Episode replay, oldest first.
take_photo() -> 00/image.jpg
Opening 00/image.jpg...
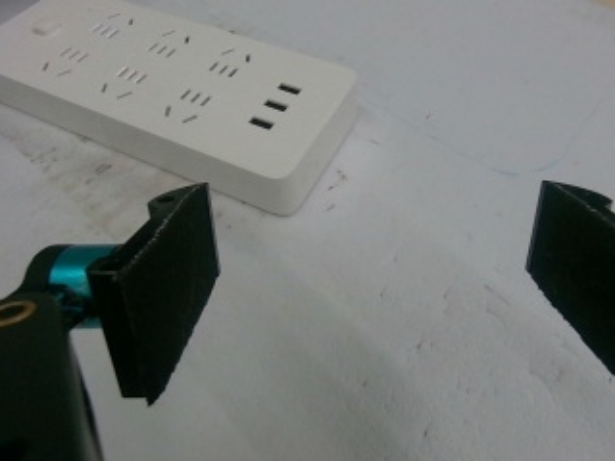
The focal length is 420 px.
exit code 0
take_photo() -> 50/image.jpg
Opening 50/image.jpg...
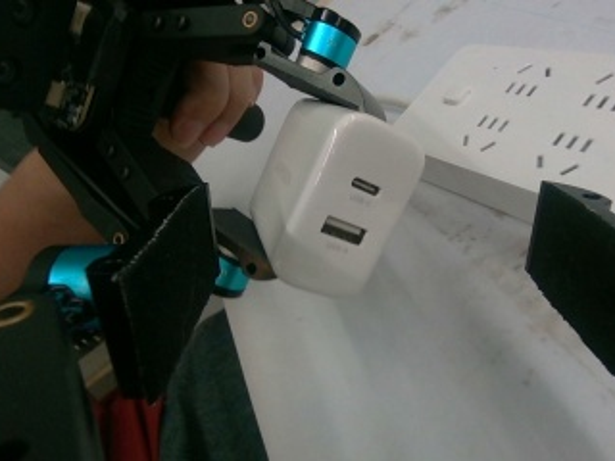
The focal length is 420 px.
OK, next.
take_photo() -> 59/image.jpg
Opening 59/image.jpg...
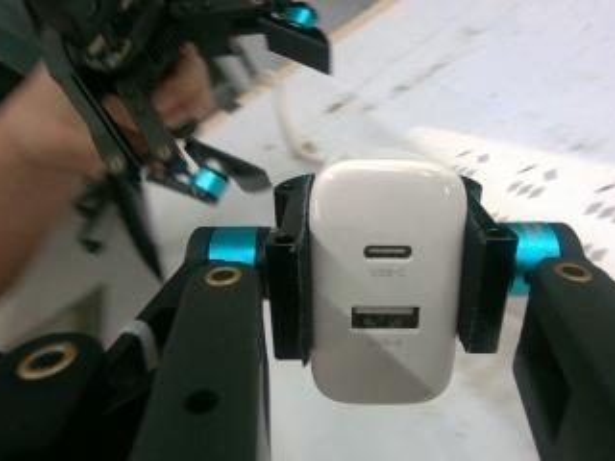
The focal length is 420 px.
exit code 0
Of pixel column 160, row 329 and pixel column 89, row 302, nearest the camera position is pixel column 160, row 329.
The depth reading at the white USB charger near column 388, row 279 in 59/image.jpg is 9.1 cm.
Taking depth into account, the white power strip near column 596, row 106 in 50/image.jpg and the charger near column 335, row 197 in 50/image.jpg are 15.3 cm apart.
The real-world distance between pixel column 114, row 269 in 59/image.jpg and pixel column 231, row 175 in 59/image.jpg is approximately 214.4 cm.
